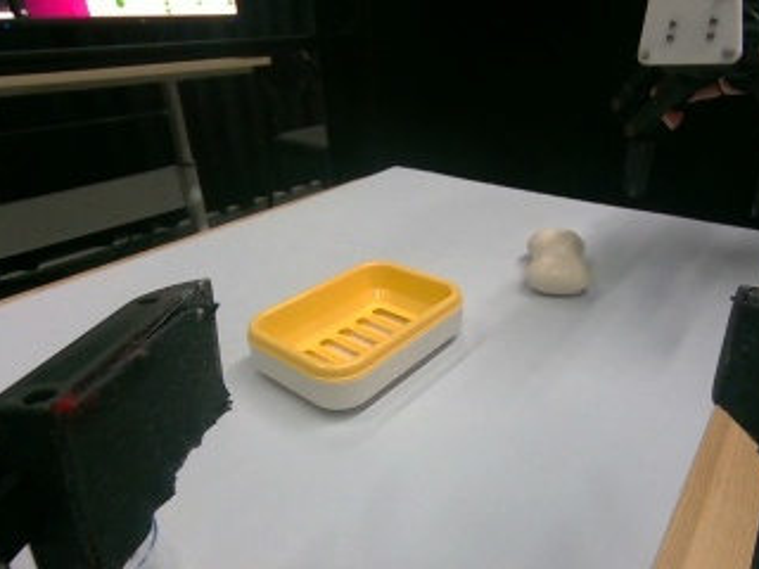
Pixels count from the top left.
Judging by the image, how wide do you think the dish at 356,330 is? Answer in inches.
5.4 in
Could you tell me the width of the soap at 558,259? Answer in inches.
1.9 in
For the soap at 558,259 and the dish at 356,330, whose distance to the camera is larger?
The soap
